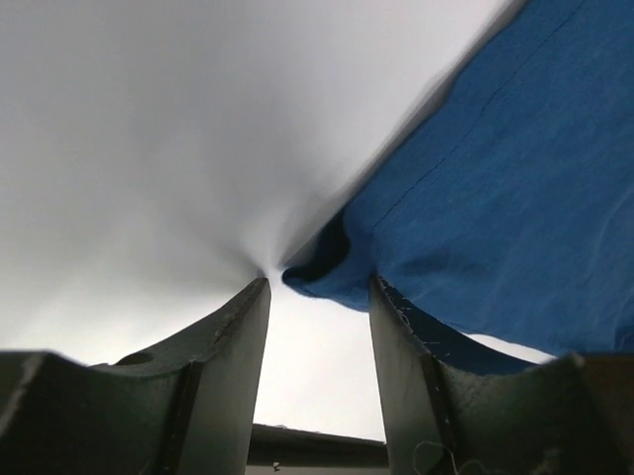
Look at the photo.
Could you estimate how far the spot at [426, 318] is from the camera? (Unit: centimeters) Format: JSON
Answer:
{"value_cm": 10}
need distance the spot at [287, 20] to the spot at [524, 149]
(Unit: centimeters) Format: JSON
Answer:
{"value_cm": 11}
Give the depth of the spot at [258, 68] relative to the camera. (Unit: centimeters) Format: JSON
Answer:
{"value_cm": 10}
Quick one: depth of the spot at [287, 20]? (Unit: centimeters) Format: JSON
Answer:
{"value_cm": 9}
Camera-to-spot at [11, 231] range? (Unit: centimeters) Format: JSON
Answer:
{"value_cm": 10}
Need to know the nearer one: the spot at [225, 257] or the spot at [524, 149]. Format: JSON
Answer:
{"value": "spot at [225, 257]"}
